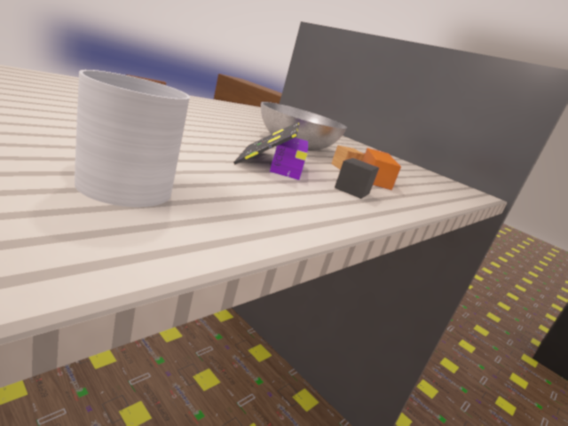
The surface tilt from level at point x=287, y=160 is 90 degrees.
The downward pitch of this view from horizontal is 21 degrees.
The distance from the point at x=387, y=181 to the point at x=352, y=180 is 122 mm.
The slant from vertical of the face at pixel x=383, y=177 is 0 degrees.
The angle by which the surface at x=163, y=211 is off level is 0 degrees.
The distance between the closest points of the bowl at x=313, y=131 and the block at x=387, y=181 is 59 mm.
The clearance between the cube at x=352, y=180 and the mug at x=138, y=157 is 255 mm.
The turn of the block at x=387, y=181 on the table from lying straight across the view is 87 degrees.
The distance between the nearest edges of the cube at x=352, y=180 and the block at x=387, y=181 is 62 mm.
